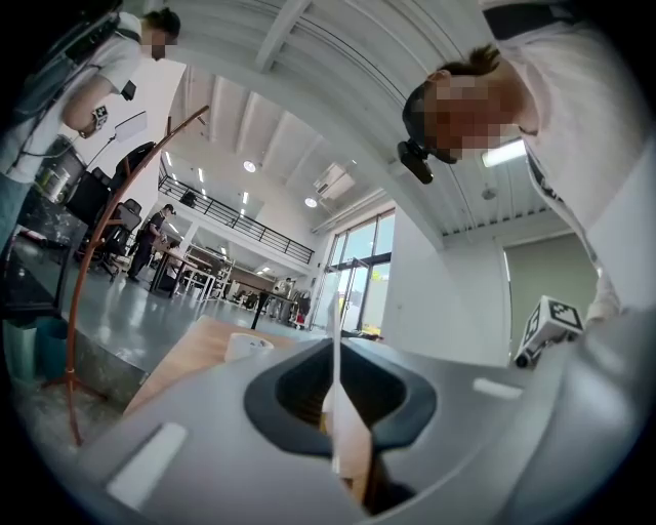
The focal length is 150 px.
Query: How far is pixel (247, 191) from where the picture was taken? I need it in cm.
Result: Approx. 500.7 centimeters.
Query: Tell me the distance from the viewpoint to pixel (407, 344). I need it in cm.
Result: Approx. 259.7 centimeters.
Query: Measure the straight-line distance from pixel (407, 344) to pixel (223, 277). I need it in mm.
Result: Approx. 5695 millimeters.
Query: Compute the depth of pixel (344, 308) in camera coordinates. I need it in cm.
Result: Approx. 415.1 centimeters.
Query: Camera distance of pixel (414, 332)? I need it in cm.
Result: Approx. 258.6 centimeters.
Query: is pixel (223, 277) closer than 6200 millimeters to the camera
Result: Yes.
